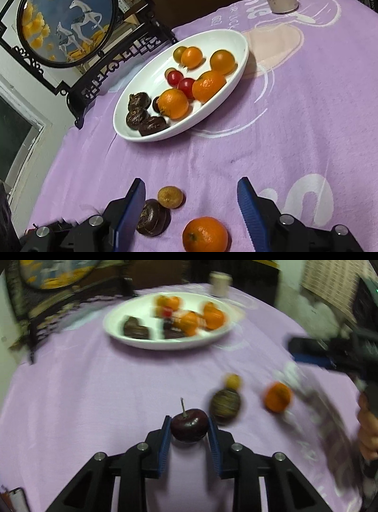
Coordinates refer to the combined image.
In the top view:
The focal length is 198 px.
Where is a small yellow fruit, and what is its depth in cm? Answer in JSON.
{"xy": [170, 197], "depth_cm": 18.7}
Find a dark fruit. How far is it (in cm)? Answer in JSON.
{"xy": [152, 217], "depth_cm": 18.0}
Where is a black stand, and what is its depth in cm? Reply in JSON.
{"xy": [66, 16], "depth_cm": 37.4}
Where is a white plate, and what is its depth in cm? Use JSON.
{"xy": [236, 41], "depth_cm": 28.7}
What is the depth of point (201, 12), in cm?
100.5
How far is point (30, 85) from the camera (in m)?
1.016
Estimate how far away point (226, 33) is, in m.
0.311
